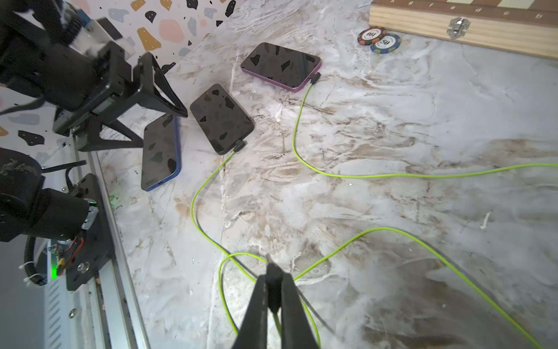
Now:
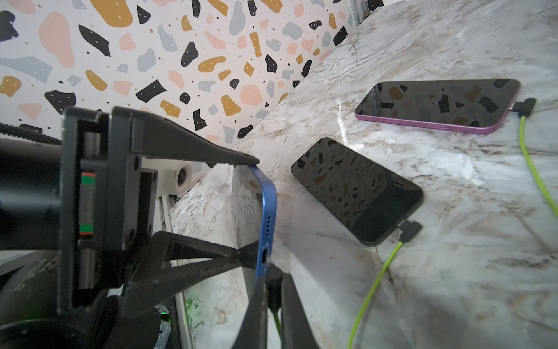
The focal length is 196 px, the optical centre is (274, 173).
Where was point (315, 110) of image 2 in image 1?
[221, 57]
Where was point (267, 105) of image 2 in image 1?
[190, 43]
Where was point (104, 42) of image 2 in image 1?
out of view
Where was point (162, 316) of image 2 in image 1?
[90, 204]
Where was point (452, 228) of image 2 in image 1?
[258, 143]
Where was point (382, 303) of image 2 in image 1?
[217, 180]
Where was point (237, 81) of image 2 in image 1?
[154, 14]
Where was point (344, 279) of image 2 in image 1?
[204, 172]
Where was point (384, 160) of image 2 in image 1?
[245, 104]
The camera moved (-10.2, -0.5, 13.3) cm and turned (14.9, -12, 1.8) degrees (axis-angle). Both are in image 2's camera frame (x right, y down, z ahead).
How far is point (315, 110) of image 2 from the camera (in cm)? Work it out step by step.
Match in image 1: (221, 57)
Lens distortion: small, but non-square pixels can throw off triangulation
Estimated depth ≈ 36.1 cm
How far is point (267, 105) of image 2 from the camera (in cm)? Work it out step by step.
Match in image 1: (190, 43)
Lens distortion: small, but non-square pixels can throw off triangulation
Estimated depth ≈ 54.0 cm
